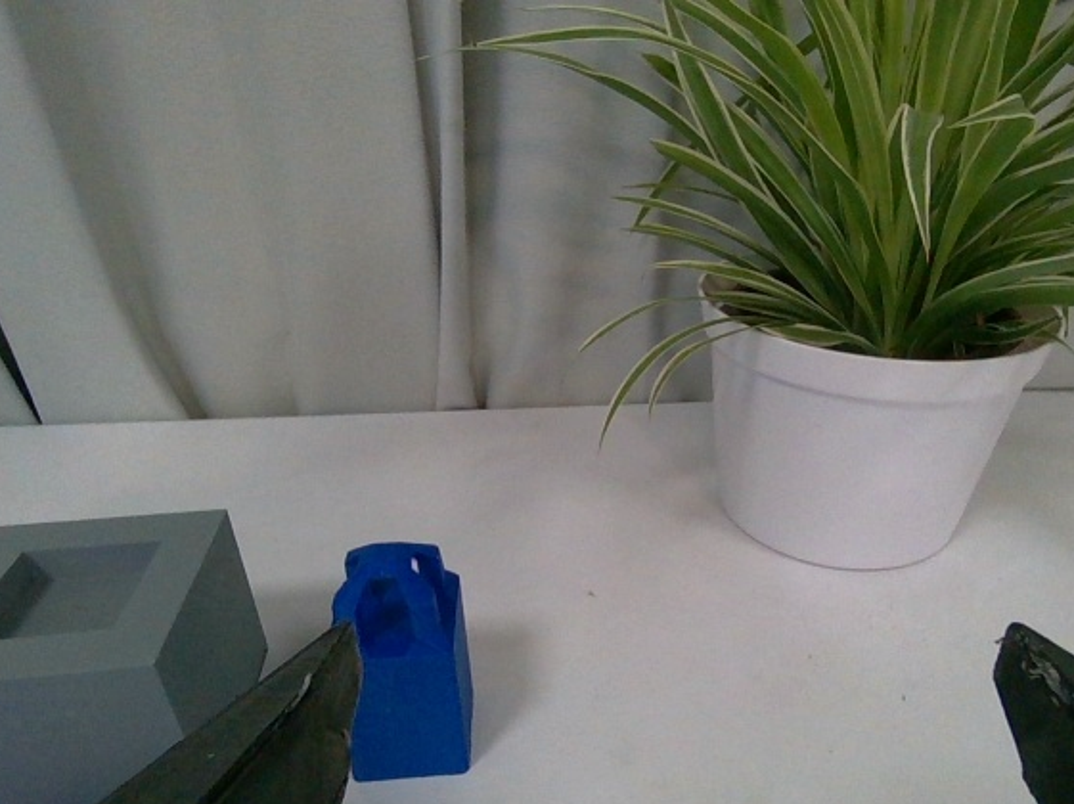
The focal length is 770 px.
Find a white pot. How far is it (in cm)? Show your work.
Pixel: (858, 462)
Edges: (715, 445), (988, 459)
Apparent span = sqrt((988 - 715)**2 + (459 - 445)**2) = 273 px
Actual span ~ 14.3 cm
Distance from the camera = focal length * actual span / apparent span = 770 * 14.3 / 273 = 40.3 cm
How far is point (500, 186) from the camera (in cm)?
49.0
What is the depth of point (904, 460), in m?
0.37
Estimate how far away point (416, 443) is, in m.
0.55
